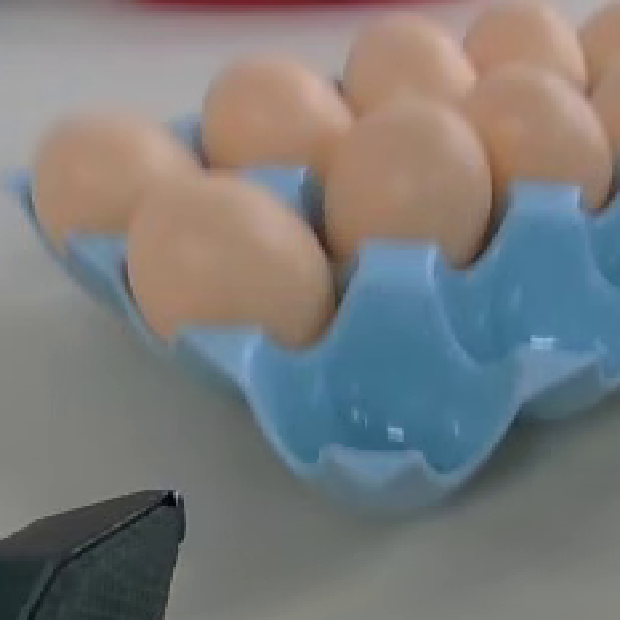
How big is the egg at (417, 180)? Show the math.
Real span ≈ 3.5 cm
Edges: (329, 177), (491, 184)
Apparent span = √((491 − 329)² + (184 − 177)²) = 162 px
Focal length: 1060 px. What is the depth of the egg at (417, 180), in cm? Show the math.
Distance = focal length × real span ÷ apparent span = 1060 × 3.5 ÷ 162 = 22.9 cm
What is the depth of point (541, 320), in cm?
22.6
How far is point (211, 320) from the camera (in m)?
0.199
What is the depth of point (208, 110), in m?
0.244
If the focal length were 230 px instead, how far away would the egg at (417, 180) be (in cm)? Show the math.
Distance = focal length × real span ÷ apparent span = 230 × 3.5 ÷ 162 = 5.0 cm
